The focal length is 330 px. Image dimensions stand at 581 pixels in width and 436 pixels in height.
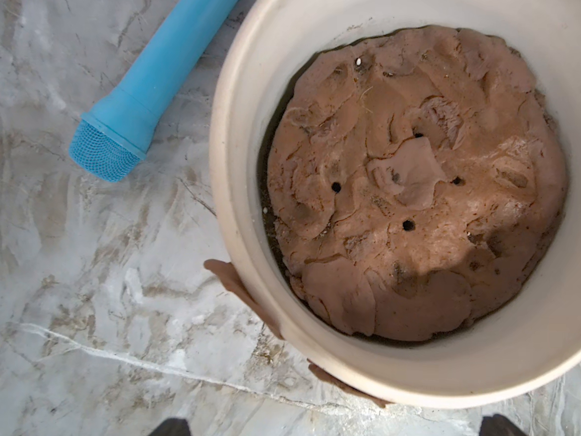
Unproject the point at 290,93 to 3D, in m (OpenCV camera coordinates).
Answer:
(0.002, -0.068, 0.204)

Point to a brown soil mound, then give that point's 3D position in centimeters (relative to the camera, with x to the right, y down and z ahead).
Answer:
(413, 182), at (7.3, -1.9, 18.9)

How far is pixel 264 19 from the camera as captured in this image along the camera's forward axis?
147mm

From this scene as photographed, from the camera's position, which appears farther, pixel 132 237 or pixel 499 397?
pixel 132 237

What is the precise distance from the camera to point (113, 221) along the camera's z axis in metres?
0.319

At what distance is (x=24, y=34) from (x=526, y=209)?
0.420 m

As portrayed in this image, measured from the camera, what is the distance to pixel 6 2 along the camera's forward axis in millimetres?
337

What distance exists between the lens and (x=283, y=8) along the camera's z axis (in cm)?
15.3

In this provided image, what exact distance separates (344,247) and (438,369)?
0.080m

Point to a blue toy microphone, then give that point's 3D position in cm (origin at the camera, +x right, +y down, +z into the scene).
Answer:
[166, 64], at (-9.7, -11.4, 29.6)

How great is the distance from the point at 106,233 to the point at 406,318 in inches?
10.47

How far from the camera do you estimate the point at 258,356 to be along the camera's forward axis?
0.995 ft

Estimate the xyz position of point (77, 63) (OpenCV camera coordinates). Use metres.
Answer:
(-0.181, -0.123, 0.330)

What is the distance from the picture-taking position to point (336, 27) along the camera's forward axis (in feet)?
0.616

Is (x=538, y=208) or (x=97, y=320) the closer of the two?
(x=538, y=208)

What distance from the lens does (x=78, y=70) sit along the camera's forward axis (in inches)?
12.99

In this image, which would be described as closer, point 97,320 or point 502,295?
point 502,295

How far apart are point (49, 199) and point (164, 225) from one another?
0.099m

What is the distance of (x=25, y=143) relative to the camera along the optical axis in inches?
12.93
